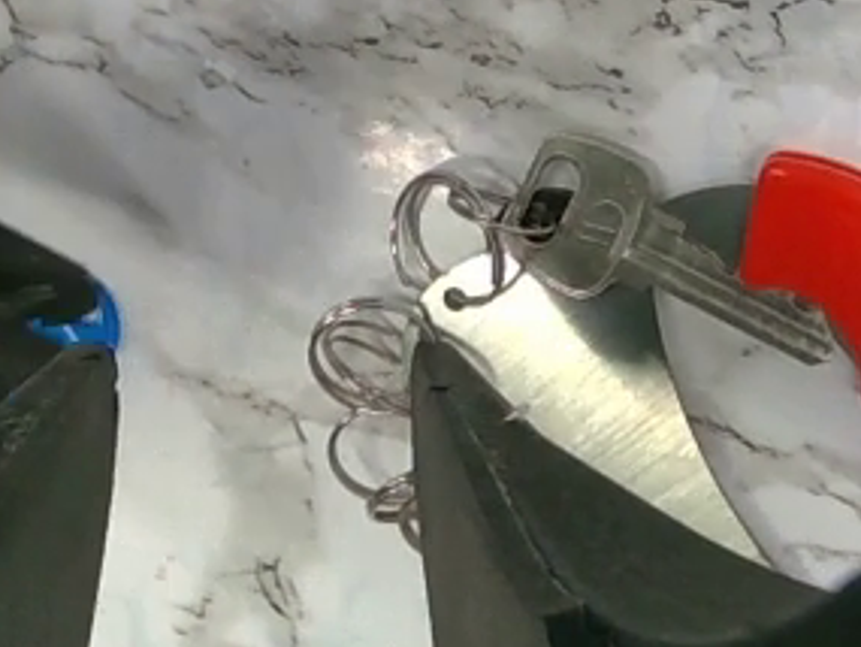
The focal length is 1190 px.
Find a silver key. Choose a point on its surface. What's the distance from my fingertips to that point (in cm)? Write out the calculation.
Where the fingertips would meet: pixel (258, 369), depth ~ 14.9 cm
Silver key: pixel (611, 237), depth ~ 18.8 cm
Forward = object depth - fingertip depth = 18.8 - 14.9 = 3.9 cm
Right of the fingertips ~ 5.4 cm
Down from the fingertips ~ -1.6 cm
Straight-line distance = sqrt(forward**2 + right**2 + down**2) = sqrt(3.9**2 + 5.4**2 + (-1.6)**2) = 6.9 cm
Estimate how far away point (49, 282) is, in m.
0.189
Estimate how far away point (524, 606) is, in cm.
7.5
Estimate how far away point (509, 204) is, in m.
0.196
